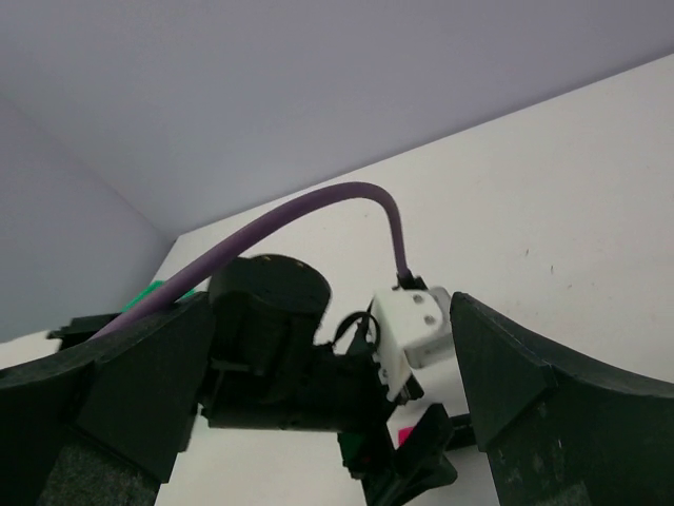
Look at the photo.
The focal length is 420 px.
Say how far point (144, 231) is from point (651, 275). Answer in centimeters. Digits only.
Answer: 102
What is the true 3D distance from point (539, 305) to point (539, 241) in centimeters? Digits only.
Answer: 8
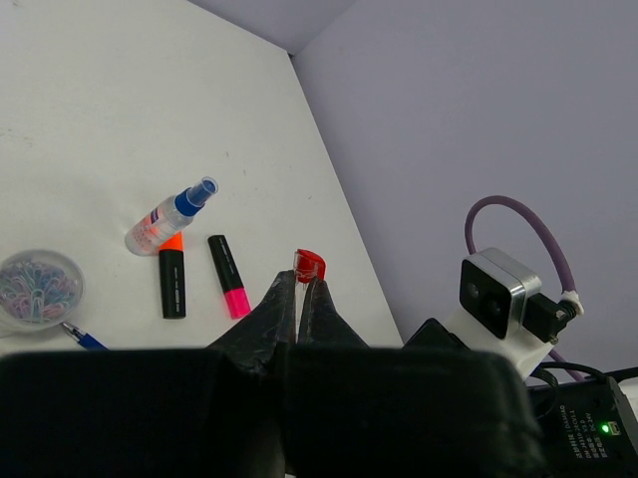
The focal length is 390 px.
Say how far point (306, 179) is from point (529, 331). Answer in centimeters. Digits only.
Answer: 54
What is the true 3D distance from point (126, 108) to point (12, 210) in centimeters? Digits only.
Answer: 19
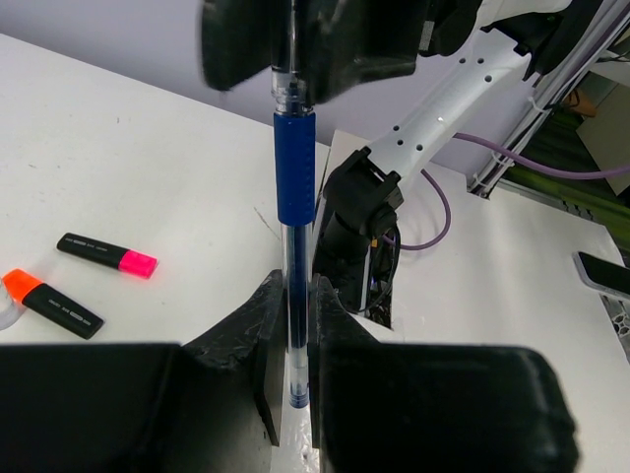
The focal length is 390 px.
Say how far point (183, 95) is from point (620, 116). Answer in centimeters. Digits only.
Answer: 354
What is the true 3D distance from point (612, 28) to point (426, 121) in centimeters? Digits only.
Answer: 35
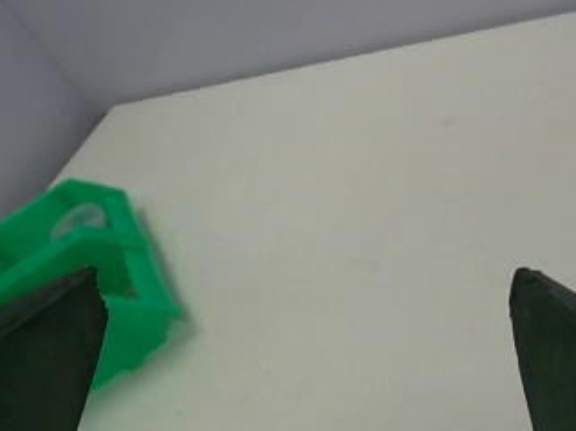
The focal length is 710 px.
Say how far point (123, 49) is from point (562, 146). Answer in centimeters. Digits only.
Answer: 63
What is the true 3D distance from point (139, 213) to point (457, 195) in centimeters? Digits only.
Answer: 38
